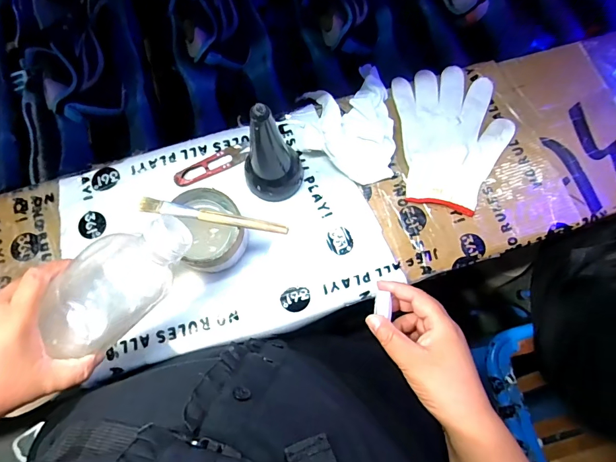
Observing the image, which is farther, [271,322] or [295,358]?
[271,322]

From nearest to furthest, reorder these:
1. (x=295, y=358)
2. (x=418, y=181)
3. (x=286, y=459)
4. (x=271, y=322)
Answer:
(x=286, y=459) → (x=295, y=358) → (x=271, y=322) → (x=418, y=181)

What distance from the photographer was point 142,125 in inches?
21.44

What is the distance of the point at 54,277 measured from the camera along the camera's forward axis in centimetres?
32.6

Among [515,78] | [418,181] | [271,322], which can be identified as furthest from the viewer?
[515,78]

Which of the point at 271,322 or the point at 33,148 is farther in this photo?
the point at 33,148

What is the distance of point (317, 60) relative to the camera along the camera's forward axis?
1.900 ft

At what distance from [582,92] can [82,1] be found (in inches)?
28.13

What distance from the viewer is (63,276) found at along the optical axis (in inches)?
12.78

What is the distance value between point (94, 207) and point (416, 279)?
39.1cm

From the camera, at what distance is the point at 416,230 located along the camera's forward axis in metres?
0.46

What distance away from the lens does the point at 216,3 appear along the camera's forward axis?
552mm

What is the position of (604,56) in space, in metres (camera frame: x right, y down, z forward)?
(0.410, -0.242, 0.531)

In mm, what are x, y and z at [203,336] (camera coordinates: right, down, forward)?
(-114, 114, 418)

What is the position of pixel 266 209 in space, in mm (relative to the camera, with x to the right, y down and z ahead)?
(-50, -26, 459)

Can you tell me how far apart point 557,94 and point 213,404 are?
556mm

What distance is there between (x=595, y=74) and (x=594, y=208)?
193 millimetres

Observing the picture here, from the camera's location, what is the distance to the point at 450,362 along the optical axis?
0.33 meters

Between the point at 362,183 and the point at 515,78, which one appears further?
the point at 515,78

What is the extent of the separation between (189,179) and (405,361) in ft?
1.03

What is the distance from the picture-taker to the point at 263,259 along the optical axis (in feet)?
1.46

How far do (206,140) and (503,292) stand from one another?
0.92 m

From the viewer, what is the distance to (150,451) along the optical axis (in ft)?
0.61
